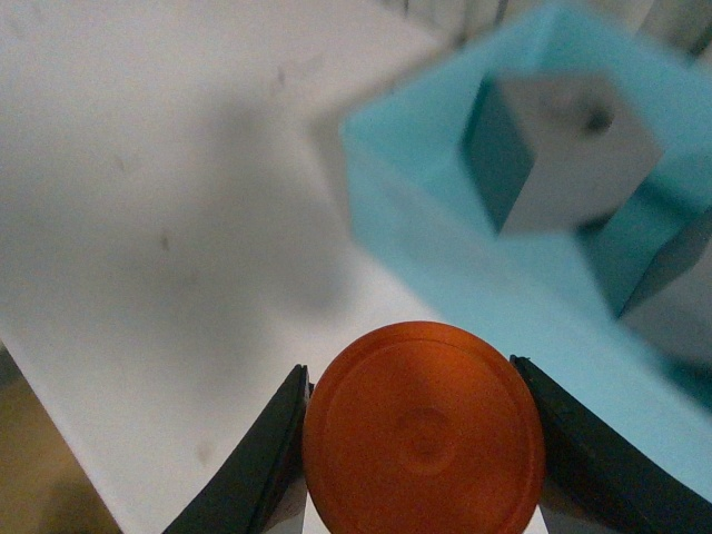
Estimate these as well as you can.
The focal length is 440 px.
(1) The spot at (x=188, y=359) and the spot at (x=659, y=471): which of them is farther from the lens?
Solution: the spot at (x=188, y=359)
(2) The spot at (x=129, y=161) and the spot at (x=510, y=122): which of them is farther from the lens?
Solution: the spot at (x=129, y=161)
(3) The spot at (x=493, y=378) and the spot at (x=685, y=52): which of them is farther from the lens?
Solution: the spot at (x=685, y=52)
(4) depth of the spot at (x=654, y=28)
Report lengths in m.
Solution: about 0.345m
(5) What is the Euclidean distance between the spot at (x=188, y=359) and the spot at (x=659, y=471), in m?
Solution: about 0.274m
